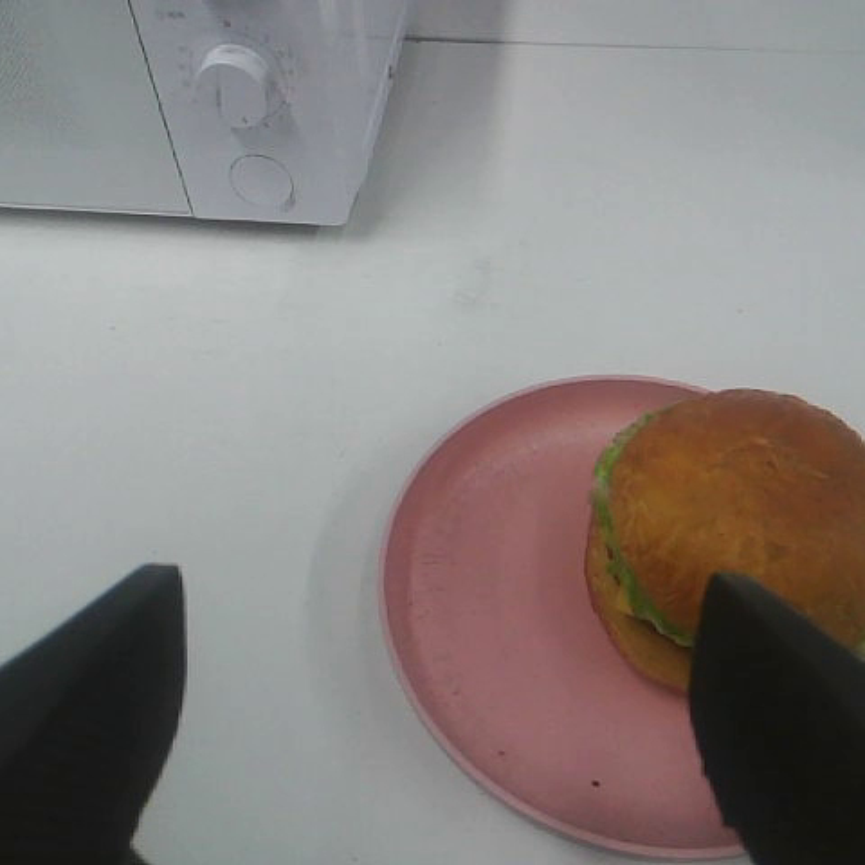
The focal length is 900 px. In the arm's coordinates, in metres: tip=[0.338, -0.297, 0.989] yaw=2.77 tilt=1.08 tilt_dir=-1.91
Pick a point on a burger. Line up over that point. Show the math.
Burger: pixel (750, 505)
Where the gripper would land: below the picture
Gap right in the picture ≈ 0.090 m
Gap up in the picture ≈ 0.104 m
Picture right, in the arm's axes = (cos(yaw), sin(yaw)) = (cos(2.77), sin(2.77)) = (-0.932, 0.363)
Picture up, in the arm's axes = (-sin(yaw), cos(yaw)) = (-0.363, -0.932)
Move = gap right · picture right + gap up · picture up = 0.090 · (-0.932, 0.363) + 0.104 · (-0.363, -0.932) = (-0.122, -0.064) m
Goal = tip + move = (0.338, -0.297) + (-0.122, -0.064) = (0.216, -0.361) m
Distance to move = √((-0.122)² + (-0.064)²) = 0.138 m
Lined up already (within 0.02 m)? 0.138 ≥ 0.02, so no
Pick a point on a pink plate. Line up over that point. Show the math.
Pink plate: pixel (492, 615)
Where the gripper would land: below the picture
Gap right in the picture ≈ 0.011 m
Gap up in the picture ≈ 0.119 m
Picture right, in the arm's axes = (cos(yaw), sin(yaw)) = (cos(2.77), sin(2.77)) = (-0.932, 0.363)
Picture up, in the arm's axes = (-sin(yaw), cos(yaw)) = (-0.363, -0.932)
Move = gap right · picture right + gap up · picture up = 0.011 · (-0.932, 0.363) + 0.119 · (-0.363, -0.932) = (-0.053, -0.107) m
Goal = tip + move = (0.338, -0.297) + (-0.053, -0.107) = (0.285, -0.404) m
Distance to move = √((-0.053)² + (-0.107)²) = 0.119 m
Lined up already (within 0.02 m)? 0.119 ≥ 0.02, so no
